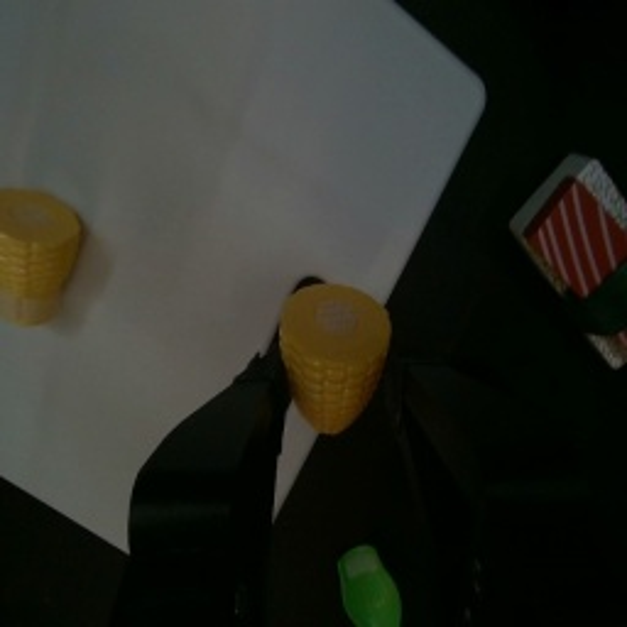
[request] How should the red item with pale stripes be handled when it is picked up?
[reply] Grip it gently by its sides.
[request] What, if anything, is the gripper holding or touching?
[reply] A yellow toy corn piece.
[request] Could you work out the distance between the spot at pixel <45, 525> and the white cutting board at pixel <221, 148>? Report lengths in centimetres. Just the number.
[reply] 21.3
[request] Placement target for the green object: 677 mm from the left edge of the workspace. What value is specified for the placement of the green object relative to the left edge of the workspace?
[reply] The specified value is 677 mm from the left edge of the workspace.
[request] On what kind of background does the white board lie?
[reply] A dark, nearly black surface.
